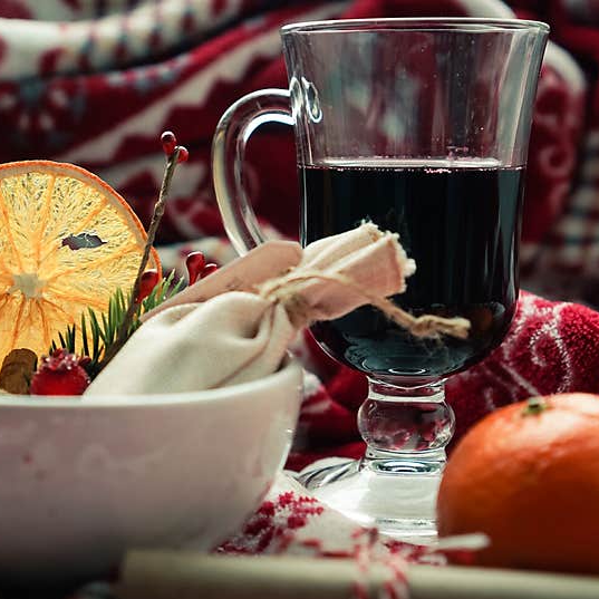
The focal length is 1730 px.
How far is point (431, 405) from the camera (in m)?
0.550
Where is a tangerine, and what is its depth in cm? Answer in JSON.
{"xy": [576, 492], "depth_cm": 41.5}
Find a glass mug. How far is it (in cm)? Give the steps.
Location: (422, 187)
Edge pixels: (399, 535), (404, 18)
Apparent size = sqrt((404 - 399)**2 + (535 - 18)**2) = 517 px
True size ~ 15.7 cm
Distance from the camera = focal length * true size / apparent size = 1730 * 15.7 / 517 = 52.5 cm
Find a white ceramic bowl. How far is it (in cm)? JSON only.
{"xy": [30, 464], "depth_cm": 40.9}
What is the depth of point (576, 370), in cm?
59.2
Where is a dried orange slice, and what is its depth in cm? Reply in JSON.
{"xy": [18, 259], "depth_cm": 51.1}
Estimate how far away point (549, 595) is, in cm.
39.7
